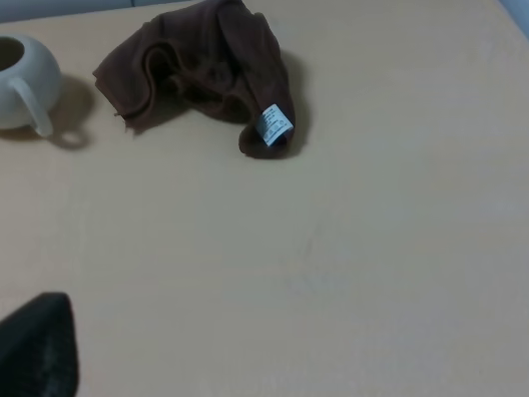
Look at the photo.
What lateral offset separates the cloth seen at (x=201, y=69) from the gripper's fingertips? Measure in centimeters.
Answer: left by 6.4
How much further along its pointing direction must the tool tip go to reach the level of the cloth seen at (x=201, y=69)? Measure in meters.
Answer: 0.420
